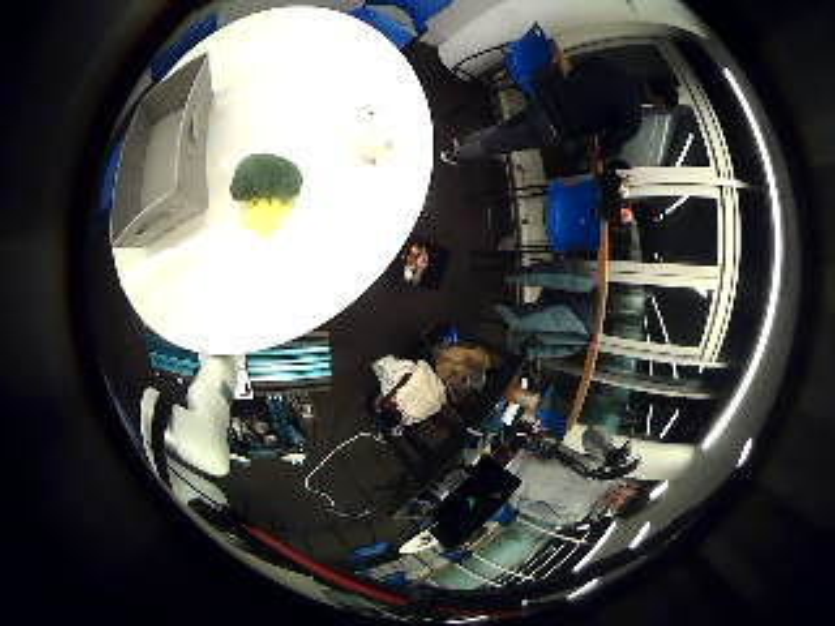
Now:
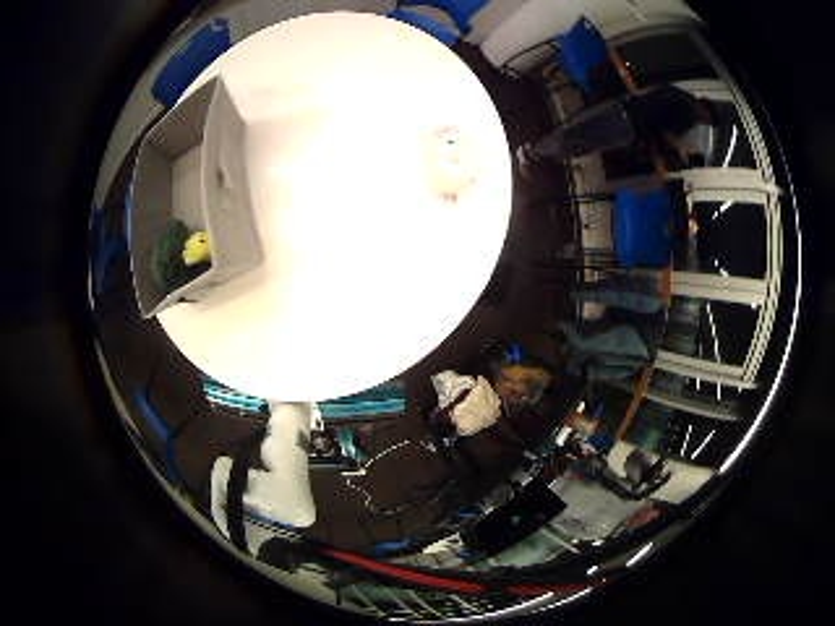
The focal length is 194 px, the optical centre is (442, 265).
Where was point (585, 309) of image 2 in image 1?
[525, 295]
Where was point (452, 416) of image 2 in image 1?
[396, 401]
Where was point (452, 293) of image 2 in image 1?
[369, 248]
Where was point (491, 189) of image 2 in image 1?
[411, 160]
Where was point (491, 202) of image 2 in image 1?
[410, 171]
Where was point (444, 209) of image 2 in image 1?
[365, 173]
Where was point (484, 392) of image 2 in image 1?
[425, 376]
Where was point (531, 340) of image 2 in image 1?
[472, 327]
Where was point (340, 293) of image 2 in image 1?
[264, 239]
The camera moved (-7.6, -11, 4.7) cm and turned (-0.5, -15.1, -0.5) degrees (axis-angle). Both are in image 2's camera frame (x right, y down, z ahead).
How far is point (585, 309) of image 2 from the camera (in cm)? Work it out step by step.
Same point in image 1: (525, 295)
Lens distortion: too large to triangulate
Depth ≈ 203.7 cm
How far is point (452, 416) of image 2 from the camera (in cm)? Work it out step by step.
Same point in image 1: (396, 401)
Lens distortion: too large to triangulate
Depth ≈ 98.3 cm
